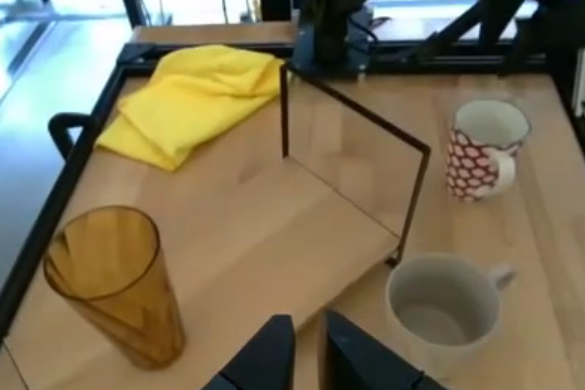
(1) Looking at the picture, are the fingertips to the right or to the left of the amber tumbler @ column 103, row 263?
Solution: right
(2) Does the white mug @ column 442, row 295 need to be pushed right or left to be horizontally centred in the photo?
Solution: left
